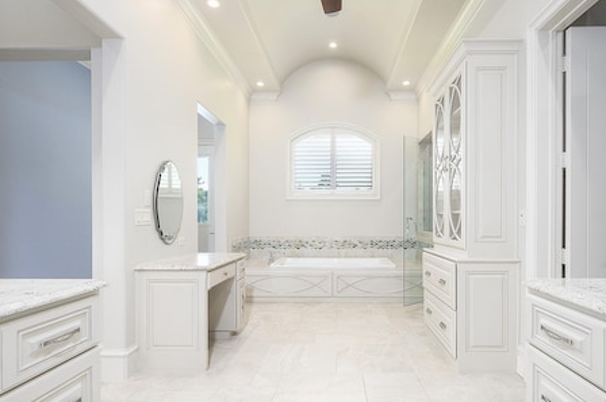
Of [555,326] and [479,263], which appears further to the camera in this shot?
[479,263]

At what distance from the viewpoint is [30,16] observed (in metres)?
3.00

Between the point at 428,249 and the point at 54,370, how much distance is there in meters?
2.88

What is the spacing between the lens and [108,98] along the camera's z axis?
2641 mm

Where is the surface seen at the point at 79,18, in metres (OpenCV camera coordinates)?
(-1.32, -1.08, 2.42)

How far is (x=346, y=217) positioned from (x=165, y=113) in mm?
3177

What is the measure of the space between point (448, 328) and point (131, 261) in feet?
7.67

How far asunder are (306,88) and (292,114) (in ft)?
1.43

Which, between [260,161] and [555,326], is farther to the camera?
[260,161]

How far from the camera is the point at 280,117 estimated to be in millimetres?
5842

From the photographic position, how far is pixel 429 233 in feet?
12.9

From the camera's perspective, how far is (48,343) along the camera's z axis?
43.1 inches

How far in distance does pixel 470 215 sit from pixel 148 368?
2.56 m

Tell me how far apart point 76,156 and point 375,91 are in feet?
13.3

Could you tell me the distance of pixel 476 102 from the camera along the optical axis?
8.82ft

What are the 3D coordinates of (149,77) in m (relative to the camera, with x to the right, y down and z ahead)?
(-1.13, -0.91, 2.95)

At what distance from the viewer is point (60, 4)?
2.29m

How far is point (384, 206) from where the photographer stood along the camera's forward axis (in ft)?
18.3

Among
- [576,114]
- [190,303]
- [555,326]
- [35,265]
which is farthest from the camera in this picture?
[35,265]

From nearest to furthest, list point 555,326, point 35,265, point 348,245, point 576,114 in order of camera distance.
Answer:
point 555,326 < point 576,114 < point 35,265 < point 348,245

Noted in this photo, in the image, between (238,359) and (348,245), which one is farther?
(348,245)

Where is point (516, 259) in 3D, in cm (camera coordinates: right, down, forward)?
(154, 42, 253)

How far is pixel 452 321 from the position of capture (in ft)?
8.50
